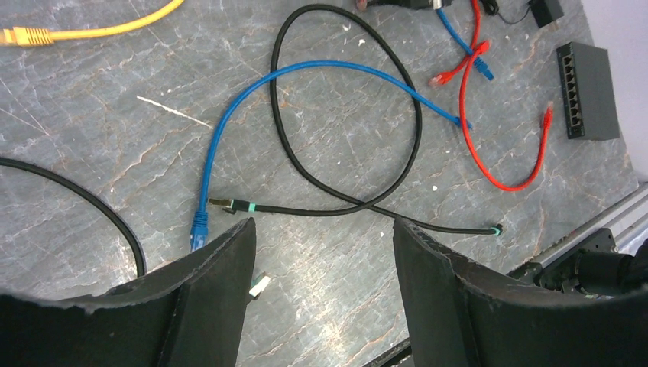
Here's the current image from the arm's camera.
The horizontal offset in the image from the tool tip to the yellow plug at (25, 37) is 24.1 cm to the left.
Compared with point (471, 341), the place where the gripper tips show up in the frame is higher.
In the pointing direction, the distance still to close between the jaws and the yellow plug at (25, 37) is 17.9 cm.
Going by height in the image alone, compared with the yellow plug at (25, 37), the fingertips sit lower.
